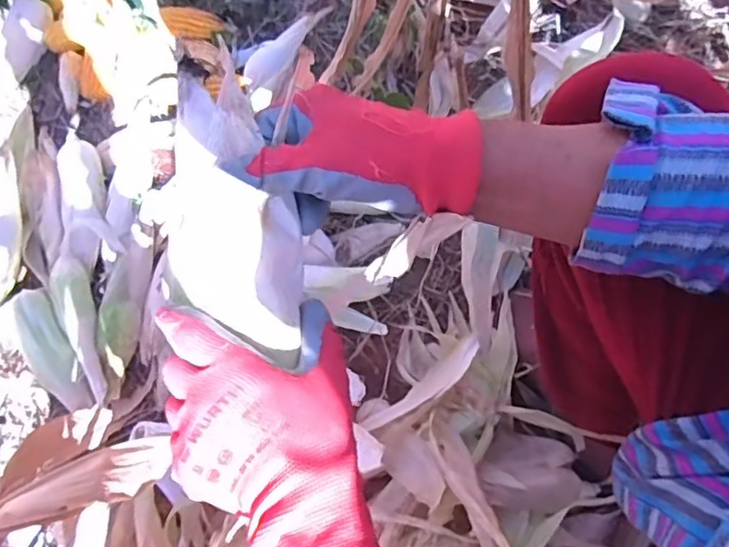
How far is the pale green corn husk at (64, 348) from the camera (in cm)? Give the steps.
Endpoints: (62, 257), (89, 407)
Physical span ≈ 18.8 cm
Span in the image = √((89 - 62)² + (407 - 257)²) = 152 px
Focal length ≈ 590 px
Distance from the camera = focal length · physical span / span in the image = 590 · 18.8 / 152 = 73.0 cm
